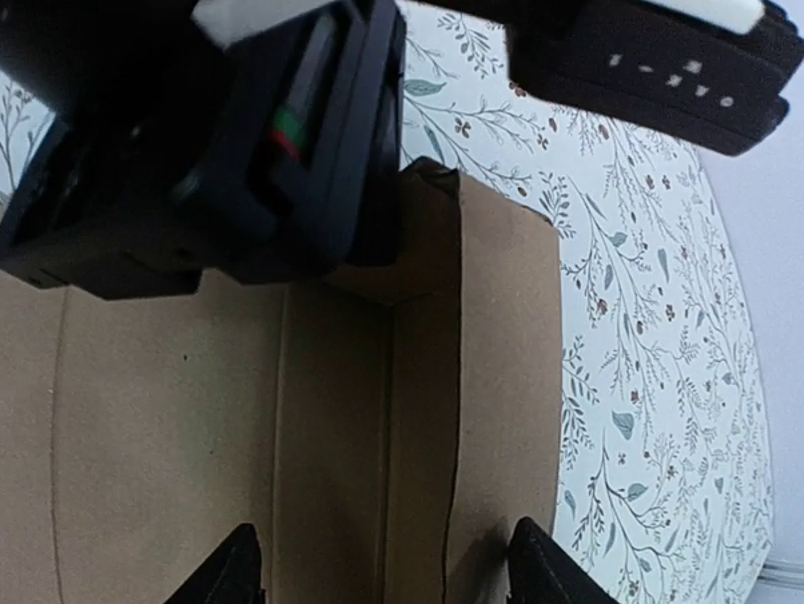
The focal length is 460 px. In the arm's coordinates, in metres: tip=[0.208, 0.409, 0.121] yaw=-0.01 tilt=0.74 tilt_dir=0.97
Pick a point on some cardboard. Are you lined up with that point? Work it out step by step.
Cardboard: pixel (369, 413)
Where the gripper would land, going straight down: (275, 471)
Gap right in the picture ~ 0.045 m
Gap up in the picture ~ 0.023 m
Picture right, in the arm's axes = (cos(yaw), sin(yaw)) = (cos(-0.01), sin(-0.01)) = (1.000, -0.010)
Picture up, in the arm's axes = (-sin(yaw), cos(yaw)) = (0.010, 1.000)
Move = gap right * picture right + gap up * picture up = 0.045 * (1.000, -0.010) + 0.023 * (0.010, 1.000) = (0.045, 0.023) m
Goal = tip + move = (0.208, 0.409) + (0.045, 0.023) = (0.253, 0.432) m
Distance to move = sqrt(0.045**2 + 0.023**2) = 0.051 m
Lined up (within 0.02 m)? 0.051 >= 0.02, so no
